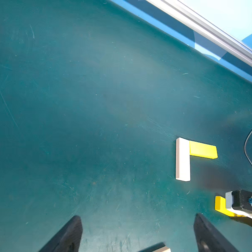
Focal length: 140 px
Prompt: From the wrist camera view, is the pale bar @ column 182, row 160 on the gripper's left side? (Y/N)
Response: N.

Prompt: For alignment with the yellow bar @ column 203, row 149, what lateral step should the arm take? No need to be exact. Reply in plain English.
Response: That's 15 centimetres right.

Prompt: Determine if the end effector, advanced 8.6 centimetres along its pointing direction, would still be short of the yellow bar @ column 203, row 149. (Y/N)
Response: Y.

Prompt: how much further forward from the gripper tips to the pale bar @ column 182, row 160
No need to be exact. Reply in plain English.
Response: 17 centimetres along the approach axis.

